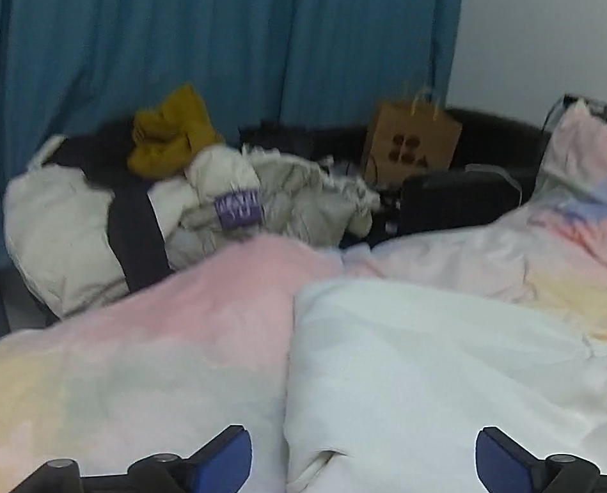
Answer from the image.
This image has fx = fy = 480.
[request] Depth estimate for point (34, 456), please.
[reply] From the lens, point (34, 456) is about 34.8 cm away.
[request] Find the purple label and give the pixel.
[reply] (236, 210)
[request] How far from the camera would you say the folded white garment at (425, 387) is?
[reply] The distance from the camera to the folded white garment at (425, 387) is 37.4 cm.
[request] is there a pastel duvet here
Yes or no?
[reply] Yes.
